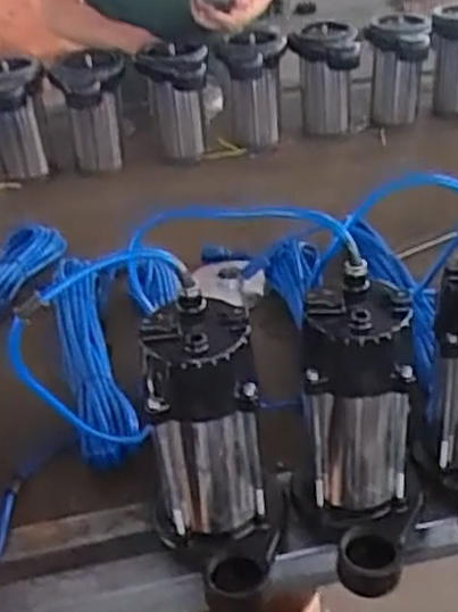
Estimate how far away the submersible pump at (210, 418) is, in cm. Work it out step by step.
Edges: (192, 289), (214, 549)
Physical size ≈ 21.5 cm
Size in the image = sqrt((214 - 192)^2 + (549 - 289)^2) = 261 px
Focal length ≈ 830 px
Depth = focal length * physical size / size in the image = 830 * 21.5 / 261 = 68.4 cm
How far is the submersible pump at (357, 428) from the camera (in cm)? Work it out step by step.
Edges: (357, 263), (357, 596)
Physical size ≈ 28.6 cm
Size in the image = 596 - 263 = 333 px
Depth = focal length * physical size / size in the image = 830 * 28.6 / 333 = 71.3 cm
